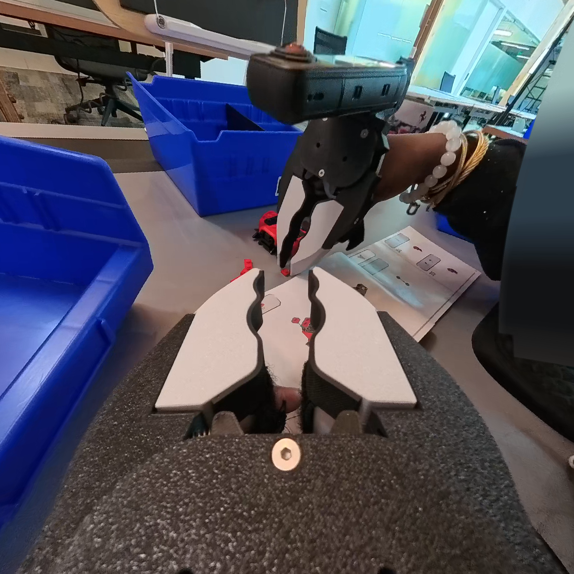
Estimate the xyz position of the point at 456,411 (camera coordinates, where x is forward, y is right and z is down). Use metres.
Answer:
(0.061, 0.043, 0.031)

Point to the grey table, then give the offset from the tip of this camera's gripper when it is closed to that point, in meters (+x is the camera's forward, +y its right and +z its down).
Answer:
(192, 248), offset (0.122, -0.104, -0.034)

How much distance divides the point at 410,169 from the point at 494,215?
9.1 centimetres

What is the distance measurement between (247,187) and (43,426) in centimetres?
29.0

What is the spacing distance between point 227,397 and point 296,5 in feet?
2.067

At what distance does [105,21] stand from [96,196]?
5.667 ft

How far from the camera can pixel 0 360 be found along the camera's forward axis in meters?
0.147

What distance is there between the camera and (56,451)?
5.15 inches

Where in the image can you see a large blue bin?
[62,310]

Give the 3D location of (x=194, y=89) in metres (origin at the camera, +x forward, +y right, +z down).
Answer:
(0.374, -0.144, -0.307)

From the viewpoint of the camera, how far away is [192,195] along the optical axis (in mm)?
300

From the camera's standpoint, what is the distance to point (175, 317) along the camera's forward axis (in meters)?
0.203

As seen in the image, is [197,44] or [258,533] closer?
[258,533]

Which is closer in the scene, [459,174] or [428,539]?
[428,539]

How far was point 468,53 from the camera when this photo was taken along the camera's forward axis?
14.026 ft

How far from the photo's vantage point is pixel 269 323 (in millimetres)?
212

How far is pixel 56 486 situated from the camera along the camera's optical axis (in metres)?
0.122

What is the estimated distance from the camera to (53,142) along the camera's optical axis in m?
0.364

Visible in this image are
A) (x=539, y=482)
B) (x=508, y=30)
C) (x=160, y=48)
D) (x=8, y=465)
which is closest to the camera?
(x=8, y=465)
